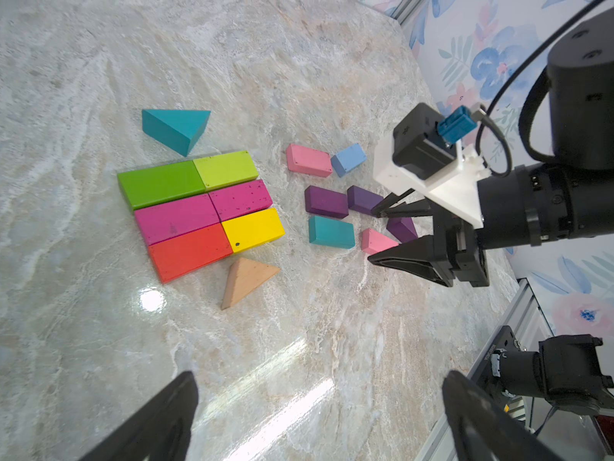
Determine the axial distance between the fingertips and the six-block coloured slab seen at (236, 200). -> ~0.181 m
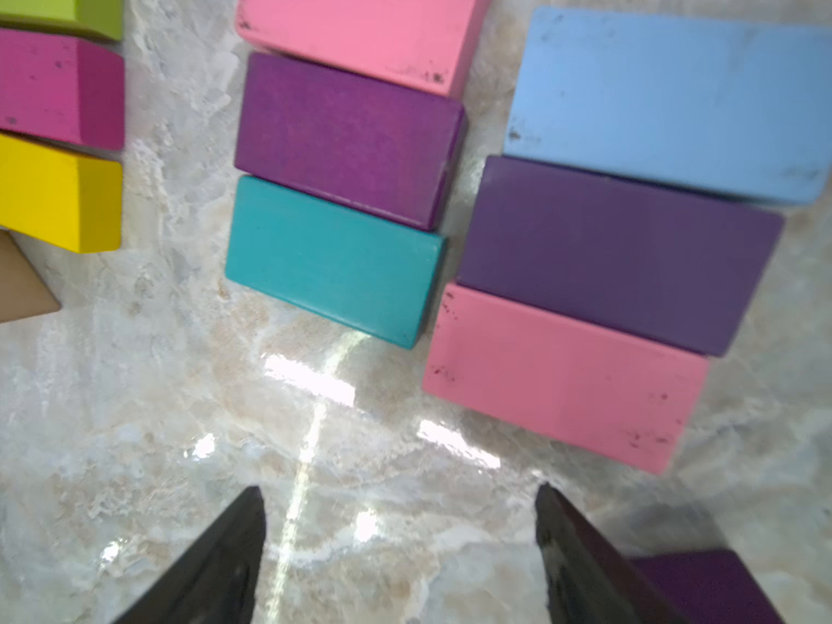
Determine the axial distance between the fingertips and the purple rectangular block seen at (645, 260). -> ~0.012 m
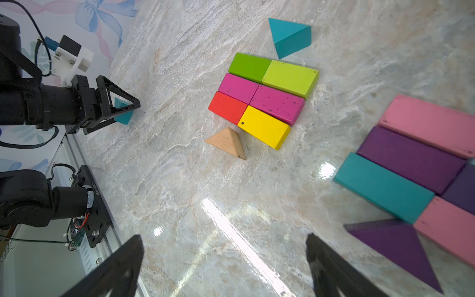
Determine the axial distance between the fingertips and the light blue block seen at (124, 120). -> ~0.297 m
